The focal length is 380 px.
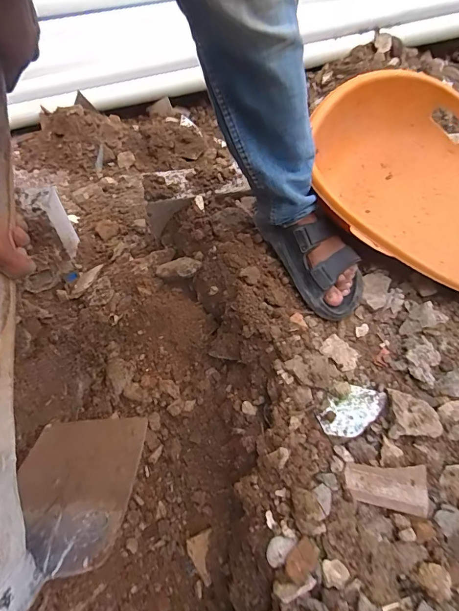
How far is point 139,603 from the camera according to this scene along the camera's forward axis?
597 millimetres

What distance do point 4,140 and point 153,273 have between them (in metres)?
0.395

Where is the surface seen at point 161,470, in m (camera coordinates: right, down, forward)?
(-0.122, 0.296, 0.679)

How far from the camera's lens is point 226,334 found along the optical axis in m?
0.639

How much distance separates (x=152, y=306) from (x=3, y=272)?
1.116ft

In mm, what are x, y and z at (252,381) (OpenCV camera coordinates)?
(37, 125, 621)

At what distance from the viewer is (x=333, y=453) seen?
1.724 feet

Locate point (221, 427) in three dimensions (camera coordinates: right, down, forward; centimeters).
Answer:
(-1.3, 20.6, 64.1)

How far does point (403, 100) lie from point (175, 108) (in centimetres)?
110.7

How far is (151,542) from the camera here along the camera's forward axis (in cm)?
61.8

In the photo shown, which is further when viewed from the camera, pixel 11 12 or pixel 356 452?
pixel 356 452

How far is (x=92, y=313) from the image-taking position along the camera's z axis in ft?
2.359

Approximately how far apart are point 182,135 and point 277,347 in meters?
1.043

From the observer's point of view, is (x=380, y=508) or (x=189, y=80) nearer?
(x=380, y=508)

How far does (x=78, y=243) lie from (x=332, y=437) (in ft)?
2.383

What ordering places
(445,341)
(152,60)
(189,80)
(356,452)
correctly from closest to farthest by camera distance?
(356,452) < (445,341) < (152,60) < (189,80)

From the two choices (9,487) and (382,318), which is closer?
(9,487)

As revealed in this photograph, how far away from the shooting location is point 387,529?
0.465 metres

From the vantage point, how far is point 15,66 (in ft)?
1.412

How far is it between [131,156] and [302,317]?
1055 mm

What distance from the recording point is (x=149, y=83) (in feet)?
4.998

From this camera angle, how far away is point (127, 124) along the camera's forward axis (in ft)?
5.015

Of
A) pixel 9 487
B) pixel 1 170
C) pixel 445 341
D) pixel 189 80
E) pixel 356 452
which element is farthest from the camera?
pixel 189 80
